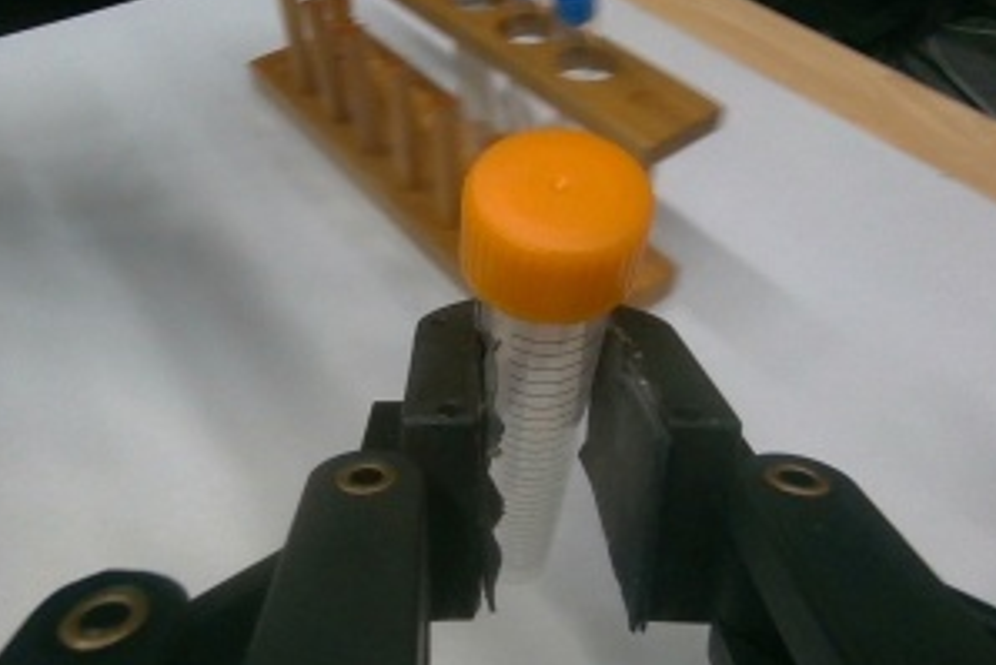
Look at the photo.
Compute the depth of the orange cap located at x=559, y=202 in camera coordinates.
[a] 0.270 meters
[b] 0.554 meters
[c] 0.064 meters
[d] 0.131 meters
[c] 0.064 meters
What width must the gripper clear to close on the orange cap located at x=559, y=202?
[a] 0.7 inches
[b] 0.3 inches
[a] 0.7 inches
